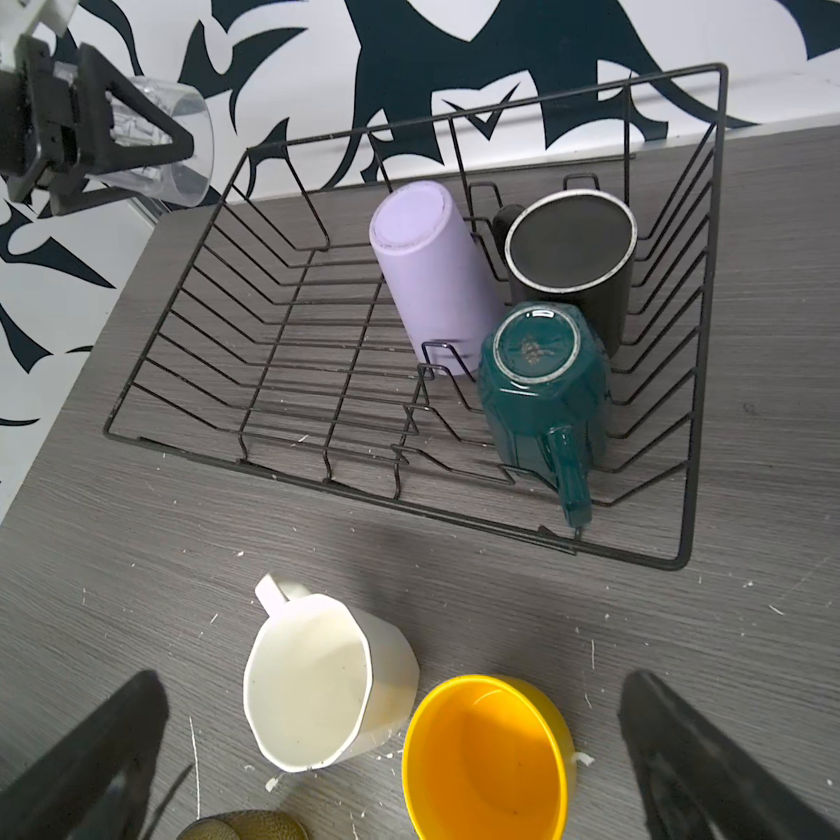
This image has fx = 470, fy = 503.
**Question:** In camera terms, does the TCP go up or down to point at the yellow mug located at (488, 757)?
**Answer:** down

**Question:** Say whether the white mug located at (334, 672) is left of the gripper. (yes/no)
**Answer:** Yes

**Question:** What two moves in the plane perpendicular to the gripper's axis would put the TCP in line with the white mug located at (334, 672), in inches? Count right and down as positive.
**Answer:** -2.0, 8.5

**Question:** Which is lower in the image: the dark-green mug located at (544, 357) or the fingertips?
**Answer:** The fingertips

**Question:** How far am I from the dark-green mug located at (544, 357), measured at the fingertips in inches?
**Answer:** 7.7

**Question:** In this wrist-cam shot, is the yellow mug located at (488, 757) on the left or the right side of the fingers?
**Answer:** right

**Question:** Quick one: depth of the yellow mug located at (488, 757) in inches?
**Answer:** 12.2

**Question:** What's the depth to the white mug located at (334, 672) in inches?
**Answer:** 13.5

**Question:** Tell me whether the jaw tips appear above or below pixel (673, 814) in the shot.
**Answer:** Above

